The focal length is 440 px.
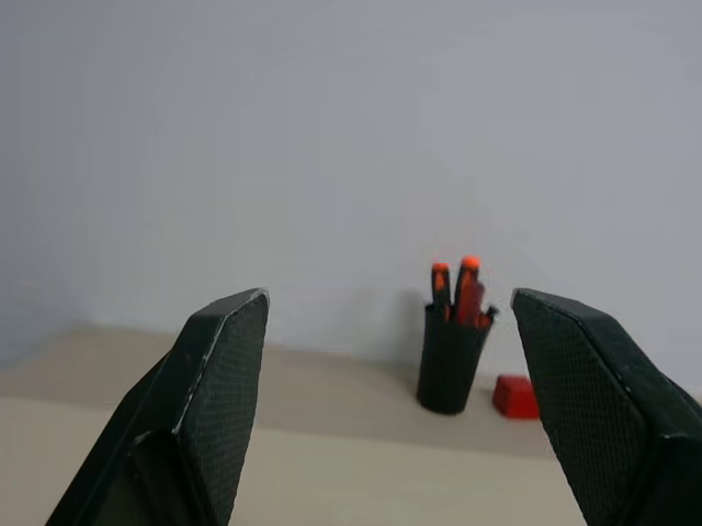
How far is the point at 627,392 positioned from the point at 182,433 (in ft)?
0.206

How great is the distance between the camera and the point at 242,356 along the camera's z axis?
0.272 ft

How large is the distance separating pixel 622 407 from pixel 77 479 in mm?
76

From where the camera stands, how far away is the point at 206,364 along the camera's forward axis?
66mm

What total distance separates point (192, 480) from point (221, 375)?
0.62 inches

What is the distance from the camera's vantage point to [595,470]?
0.227 ft

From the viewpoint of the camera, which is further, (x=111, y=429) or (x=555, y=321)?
(x=555, y=321)

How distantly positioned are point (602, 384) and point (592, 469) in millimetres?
15

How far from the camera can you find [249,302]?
88 mm

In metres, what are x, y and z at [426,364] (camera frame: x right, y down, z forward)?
(0.089, 0.119, 0.520)

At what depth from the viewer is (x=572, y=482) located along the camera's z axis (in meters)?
0.077

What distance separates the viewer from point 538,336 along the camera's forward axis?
3.63 inches

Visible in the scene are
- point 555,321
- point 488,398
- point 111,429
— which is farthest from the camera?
point 488,398

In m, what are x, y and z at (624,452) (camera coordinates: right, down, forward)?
(0.040, 0.027, 0.062)

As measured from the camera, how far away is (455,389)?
1.678 feet

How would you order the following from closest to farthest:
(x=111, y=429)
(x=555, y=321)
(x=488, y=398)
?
(x=111, y=429), (x=555, y=321), (x=488, y=398)

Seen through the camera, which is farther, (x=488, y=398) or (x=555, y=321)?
(x=488, y=398)

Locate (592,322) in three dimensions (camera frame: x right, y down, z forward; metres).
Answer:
(0.042, 0.010, 0.075)

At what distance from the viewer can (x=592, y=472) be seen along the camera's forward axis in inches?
2.75

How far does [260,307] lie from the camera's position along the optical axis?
9.8cm

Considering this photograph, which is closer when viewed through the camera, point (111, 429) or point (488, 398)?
point (111, 429)
